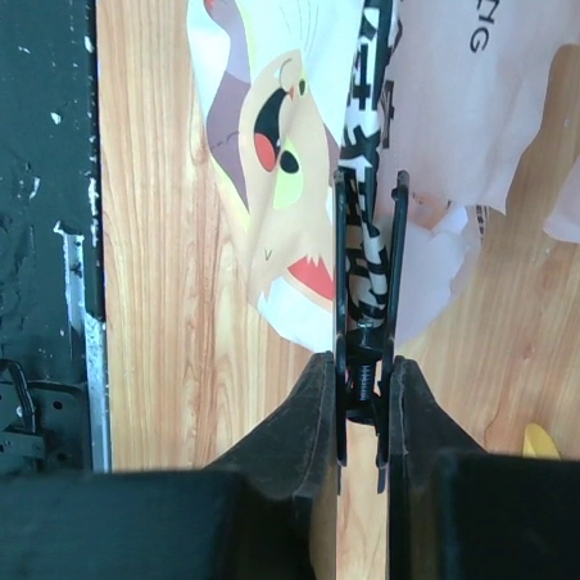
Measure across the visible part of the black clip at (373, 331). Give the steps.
Actual size ≈ 1.5 cm
Edge pixels: (335, 331), (394, 331)
Size in pixels = 394 - 335 = 59 px
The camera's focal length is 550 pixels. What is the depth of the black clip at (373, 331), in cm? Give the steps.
Distance from the camera = focal length · actual size / size in pixels = 550 · 1.5 / 59 = 14.0 cm
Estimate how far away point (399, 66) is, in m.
0.14
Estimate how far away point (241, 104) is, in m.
0.21
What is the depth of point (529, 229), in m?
0.31
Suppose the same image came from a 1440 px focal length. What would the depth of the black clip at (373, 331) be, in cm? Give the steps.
Distance from the camera = focal length · actual size / size in pixels = 1440 · 1.5 / 59 = 36.6 cm
